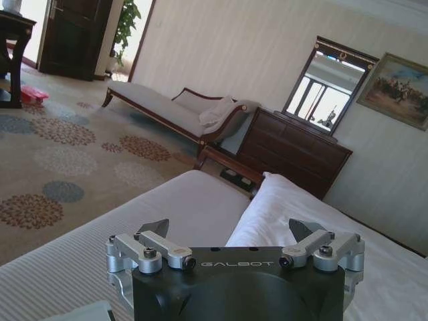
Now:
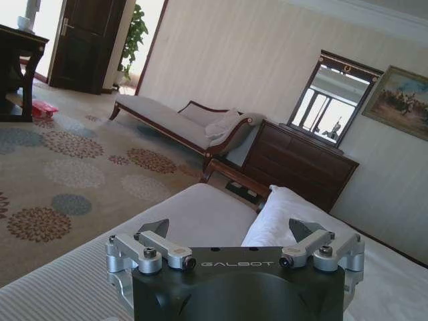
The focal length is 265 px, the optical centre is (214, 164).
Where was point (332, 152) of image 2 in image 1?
[326, 140]
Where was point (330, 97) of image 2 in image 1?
[326, 86]
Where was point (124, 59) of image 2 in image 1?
[116, 44]
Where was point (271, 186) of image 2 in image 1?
[264, 173]
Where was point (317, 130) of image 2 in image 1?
[313, 119]
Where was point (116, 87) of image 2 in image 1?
[109, 74]
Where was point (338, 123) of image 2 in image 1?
[332, 111]
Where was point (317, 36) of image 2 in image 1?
[313, 22]
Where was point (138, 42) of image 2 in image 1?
[131, 27]
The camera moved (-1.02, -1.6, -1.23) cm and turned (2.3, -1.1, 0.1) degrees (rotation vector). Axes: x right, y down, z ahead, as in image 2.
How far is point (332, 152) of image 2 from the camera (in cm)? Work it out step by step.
Match in image 1: (326, 140)
Lens distortion: small
With the camera's turn undone = (326, 140) rotated by (-2.3, 1.1, -0.1) degrees = (332, 150)
Disparity in y = 150 - 152 = -2 px, too small to triangulate
Estimated depth ~ 289.6 cm
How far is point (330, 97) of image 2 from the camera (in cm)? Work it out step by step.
Match in image 1: (326, 86)
Lens distortion: small
With the camera's turn undone = (326, 86) rotated by (-2.3, 1.1, -0.1) degrees = (331, 97)
Disparity in x = 331 - 330 = 1 px, too small to triangulate
Estimated depth ~ 320.3 cm
